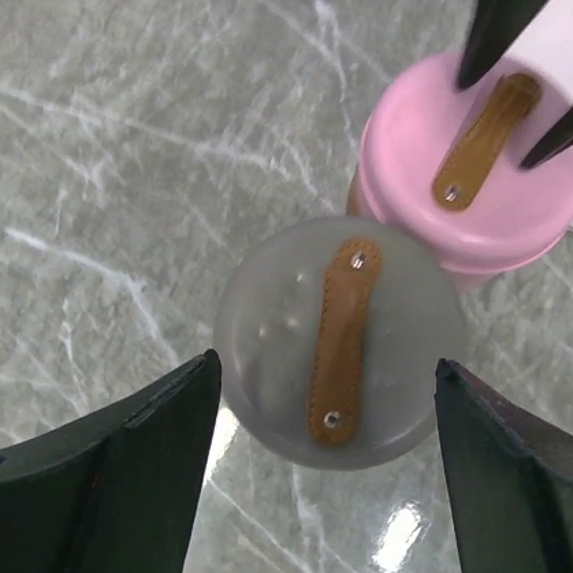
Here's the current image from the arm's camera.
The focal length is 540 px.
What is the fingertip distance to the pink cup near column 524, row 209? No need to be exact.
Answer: 136 mm
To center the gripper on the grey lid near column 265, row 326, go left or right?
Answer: left
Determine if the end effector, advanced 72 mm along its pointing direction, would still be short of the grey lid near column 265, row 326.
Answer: no
